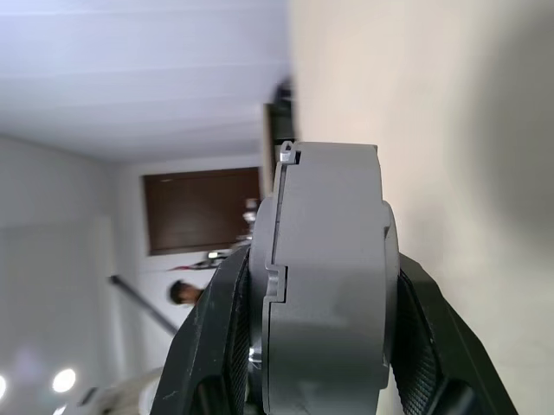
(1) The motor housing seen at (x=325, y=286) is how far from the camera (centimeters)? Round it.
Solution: 7 cm.
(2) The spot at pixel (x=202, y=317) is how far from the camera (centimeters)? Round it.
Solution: 7 cm.
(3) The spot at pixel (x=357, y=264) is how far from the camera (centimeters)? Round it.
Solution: 7 cm.
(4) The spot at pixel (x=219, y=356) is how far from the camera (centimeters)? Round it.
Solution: 6 cm.
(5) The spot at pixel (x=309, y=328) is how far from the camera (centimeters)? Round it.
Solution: 7 cm.
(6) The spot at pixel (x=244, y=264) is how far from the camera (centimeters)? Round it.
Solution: 8 cm.
